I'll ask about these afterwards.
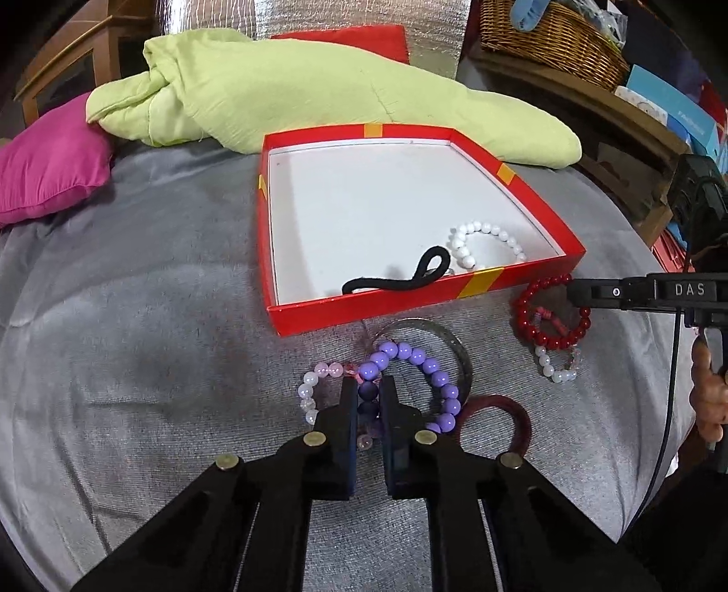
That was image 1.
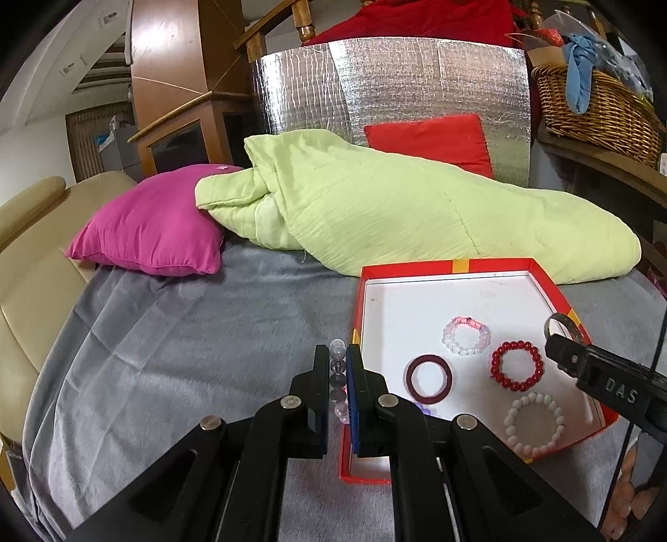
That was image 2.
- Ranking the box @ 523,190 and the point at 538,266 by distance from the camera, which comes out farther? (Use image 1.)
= box @ 523,190
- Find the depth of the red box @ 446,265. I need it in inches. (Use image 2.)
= 13
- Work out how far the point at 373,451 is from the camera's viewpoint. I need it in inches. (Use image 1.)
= 5
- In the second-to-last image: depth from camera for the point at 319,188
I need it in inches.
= 10
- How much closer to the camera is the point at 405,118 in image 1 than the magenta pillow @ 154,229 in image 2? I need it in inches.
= 3
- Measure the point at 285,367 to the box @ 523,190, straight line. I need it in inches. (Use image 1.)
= 11
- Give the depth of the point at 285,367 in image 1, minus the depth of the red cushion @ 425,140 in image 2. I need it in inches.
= -21
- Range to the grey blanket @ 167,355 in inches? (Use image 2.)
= 12
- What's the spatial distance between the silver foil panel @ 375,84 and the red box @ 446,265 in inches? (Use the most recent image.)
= 29
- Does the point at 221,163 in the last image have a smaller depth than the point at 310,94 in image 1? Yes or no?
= no
